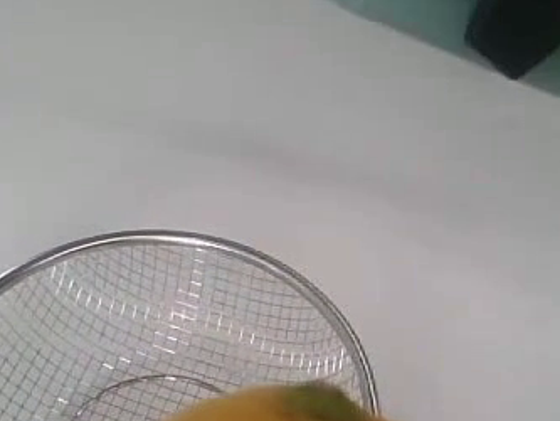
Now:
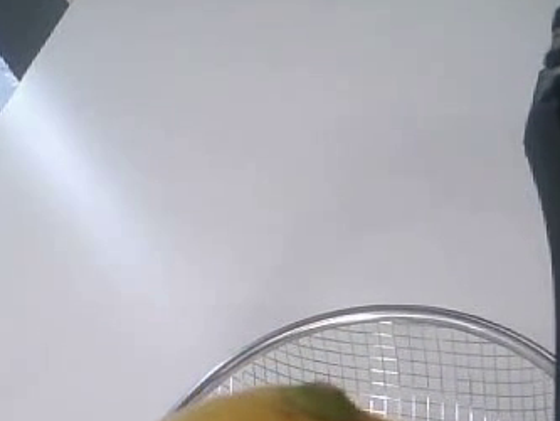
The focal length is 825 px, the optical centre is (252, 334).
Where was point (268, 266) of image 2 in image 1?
[89, 187]
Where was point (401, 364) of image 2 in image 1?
[204, 289]
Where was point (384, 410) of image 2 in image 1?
[184, 327]
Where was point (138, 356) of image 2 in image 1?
out of view
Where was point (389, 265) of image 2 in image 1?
[200, 212]
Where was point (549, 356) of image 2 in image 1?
[326, 301]
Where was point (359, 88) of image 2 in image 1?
[199, 54]
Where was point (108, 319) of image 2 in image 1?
out of view
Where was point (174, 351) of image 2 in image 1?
out of view
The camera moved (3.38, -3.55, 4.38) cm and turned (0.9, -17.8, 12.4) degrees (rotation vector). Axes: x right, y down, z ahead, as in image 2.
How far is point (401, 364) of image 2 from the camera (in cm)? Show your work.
Match in image 1: (204, 289)
Lens distortion: small
Corrected for the turn = (204, 289) rotated by (-0.9, 17.8, -12.4) degrees = (455, 284)
Shift in y = 284 - 364 = -80 px
Pixels from centre = 284 - 334 = -50 px
Depth = (focal length × move down - pixels from centre × move ahead) / shift = (825 × (-3.55) - (-50) × 4.38) / (-80) = (-2928.75 - (-219)) / (-80) = -2709.75 / (-80) = 33.9 cm
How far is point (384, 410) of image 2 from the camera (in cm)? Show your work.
Match in image 1: (184, 327)
Lens distortion: small
Corrected for the turn = (184, 327) rotated by (-0.9, 17.8, -12.4) degrees = (443, 327)
Shift in y = 327 - 410 = -83 px
Pixels from centre = 327 - 334 = -7 px
Depth = (focal length × move down - pixels from centre × move ahead) / shift = (825 × (-3.55) - (-7) × 4.38) / (-83) = (-2928.75 - (-30.66)) / (-83) = -2898.09 / (-83) = 34.9 cm
